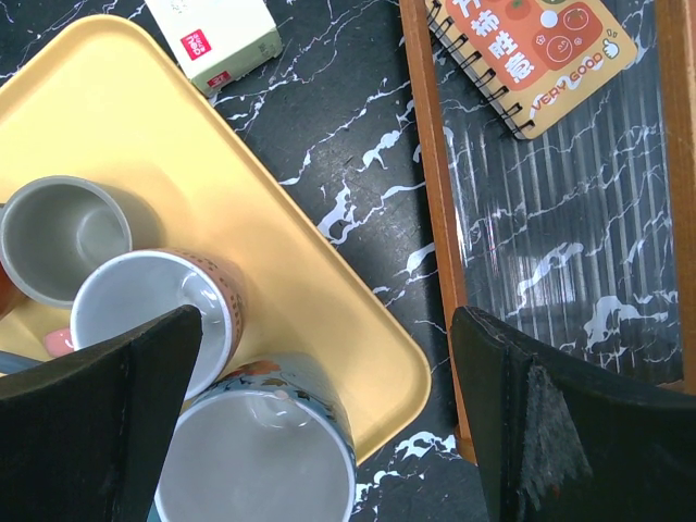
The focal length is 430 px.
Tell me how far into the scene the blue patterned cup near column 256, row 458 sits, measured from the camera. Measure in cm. 23.1 cm
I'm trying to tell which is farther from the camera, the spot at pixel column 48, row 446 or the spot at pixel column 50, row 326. the spot at pixel column 50, row 326
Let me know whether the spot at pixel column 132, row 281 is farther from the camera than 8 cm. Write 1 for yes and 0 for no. 1
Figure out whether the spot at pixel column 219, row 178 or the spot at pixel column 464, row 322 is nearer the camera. the spot at pixel column 464, row 322
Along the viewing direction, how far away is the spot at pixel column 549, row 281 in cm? 27.4 cm
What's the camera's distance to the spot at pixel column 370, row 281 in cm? 27.2 cm
